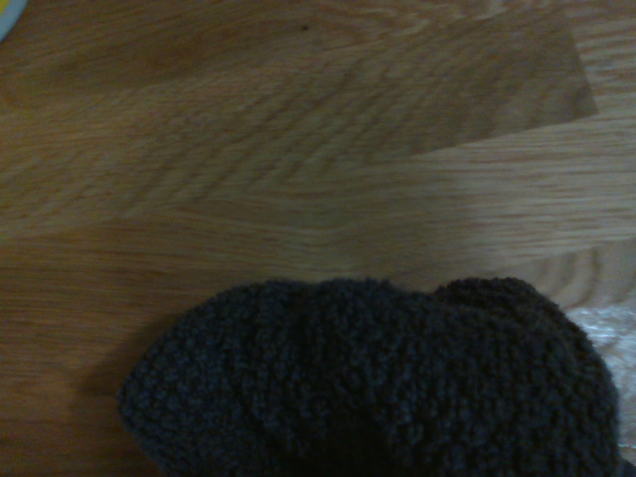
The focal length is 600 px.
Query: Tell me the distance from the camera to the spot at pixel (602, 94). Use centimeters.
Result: Somewhere near 24.3 cm.
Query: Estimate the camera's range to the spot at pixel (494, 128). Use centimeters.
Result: Close to 23.8 cm.
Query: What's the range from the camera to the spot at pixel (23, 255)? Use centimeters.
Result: 21.9 cm or so.
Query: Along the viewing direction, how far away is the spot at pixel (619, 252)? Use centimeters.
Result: The depth is 22.7 cm.
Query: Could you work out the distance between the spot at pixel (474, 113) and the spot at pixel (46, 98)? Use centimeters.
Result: That's roughly 16.6 cm.
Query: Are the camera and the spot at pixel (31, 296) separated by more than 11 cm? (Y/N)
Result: Y
